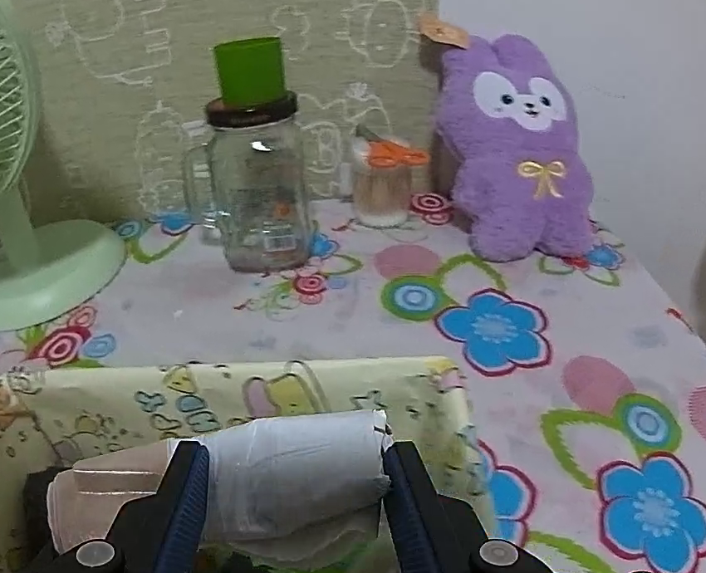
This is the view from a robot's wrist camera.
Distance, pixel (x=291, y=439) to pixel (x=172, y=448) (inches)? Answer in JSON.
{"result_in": 1.3}
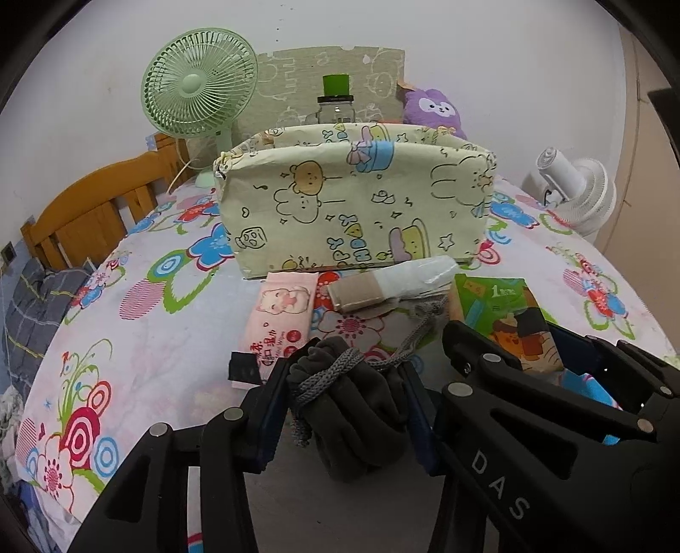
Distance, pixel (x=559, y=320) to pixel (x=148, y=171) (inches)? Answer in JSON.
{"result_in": 33.2}
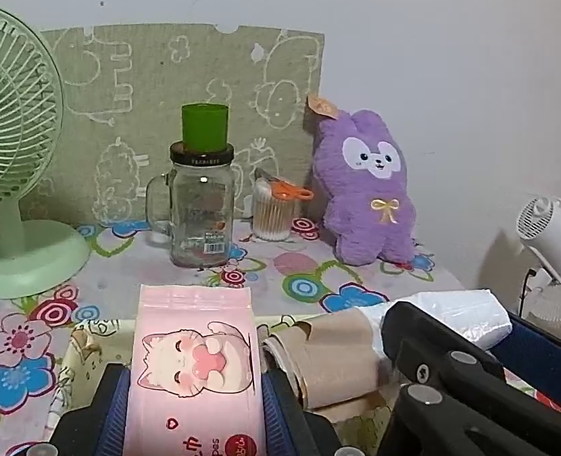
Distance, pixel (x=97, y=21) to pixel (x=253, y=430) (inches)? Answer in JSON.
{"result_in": 21.1}
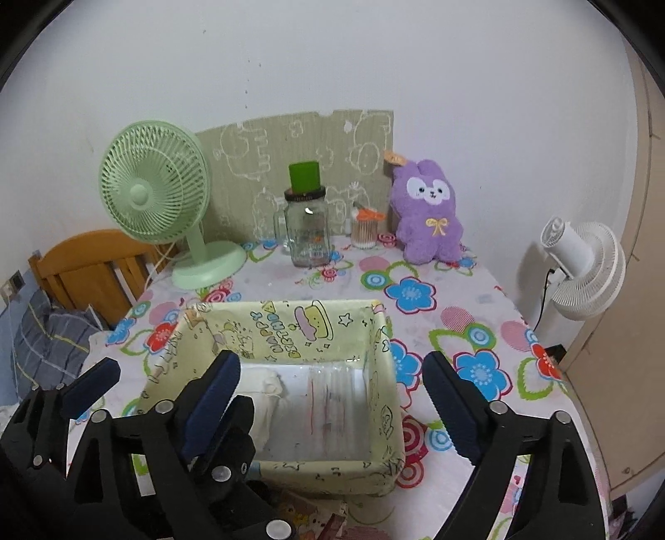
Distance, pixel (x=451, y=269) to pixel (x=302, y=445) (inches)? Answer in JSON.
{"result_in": 15.5}
